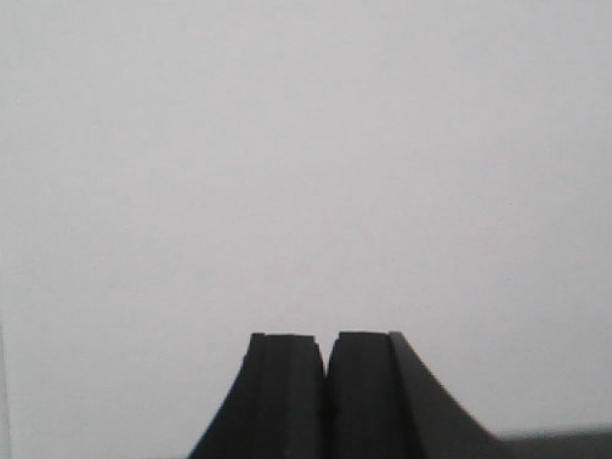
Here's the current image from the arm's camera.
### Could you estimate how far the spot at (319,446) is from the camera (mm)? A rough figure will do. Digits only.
80

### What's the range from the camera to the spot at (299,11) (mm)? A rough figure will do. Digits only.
835

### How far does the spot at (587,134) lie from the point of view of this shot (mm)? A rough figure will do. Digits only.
837

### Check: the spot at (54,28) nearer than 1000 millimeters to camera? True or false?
true

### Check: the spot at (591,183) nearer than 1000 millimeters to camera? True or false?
true

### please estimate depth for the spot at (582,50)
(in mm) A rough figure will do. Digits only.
831

